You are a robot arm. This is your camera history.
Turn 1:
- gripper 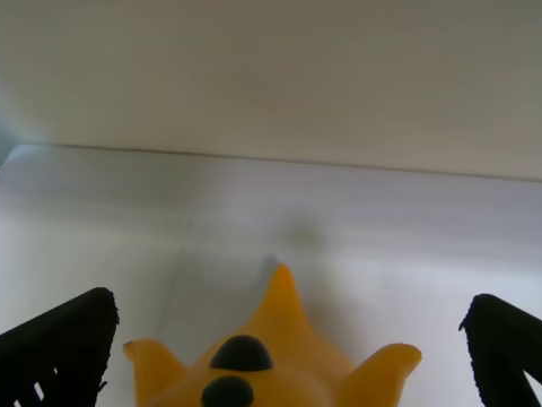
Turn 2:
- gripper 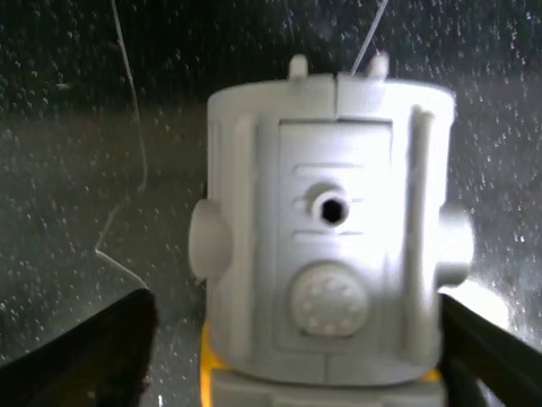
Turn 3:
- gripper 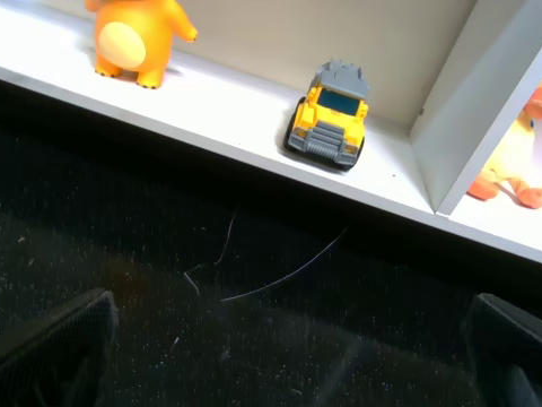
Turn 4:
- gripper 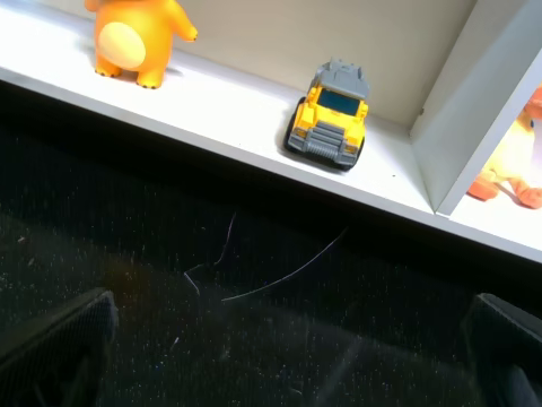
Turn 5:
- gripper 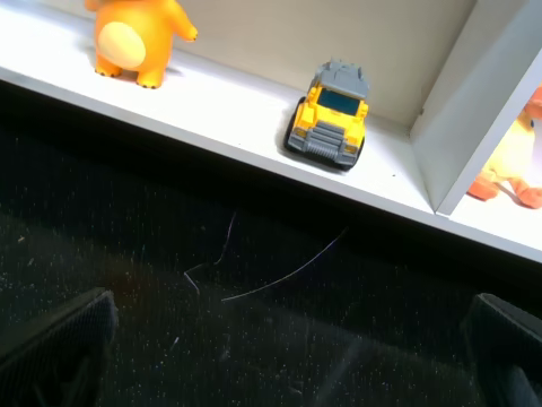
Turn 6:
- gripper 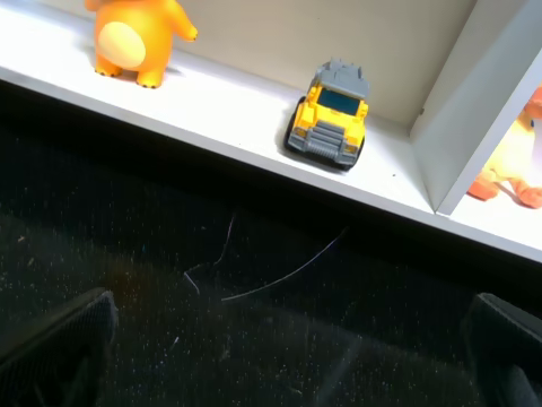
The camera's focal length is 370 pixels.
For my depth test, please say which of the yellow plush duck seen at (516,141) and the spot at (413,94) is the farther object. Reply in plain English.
Between the yellow plush duck seen at (516,141) and the spot at (413,94), the greater distance from the camera belongs to the spot at (413,94).
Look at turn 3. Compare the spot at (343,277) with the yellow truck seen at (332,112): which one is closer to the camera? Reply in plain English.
Comparing the spot at (343,277) with the yellow truck seen at (332,112), the nearer to the camera is the yellow truck seen at (332,112).
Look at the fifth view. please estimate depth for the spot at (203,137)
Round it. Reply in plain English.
The photo places the spot at (203,137) at a depth of 30 cm.
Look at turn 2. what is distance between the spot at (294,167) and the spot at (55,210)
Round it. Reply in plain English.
Measured point to point, the spot at (294,167) and the spot at (55,210) are 10 cm apart.
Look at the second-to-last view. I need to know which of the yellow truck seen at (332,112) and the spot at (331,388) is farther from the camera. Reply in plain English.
For the yellow truck seen at (332,112) versus the spot at (331,388), the deeper object is the yellow truck seen at (332,112).
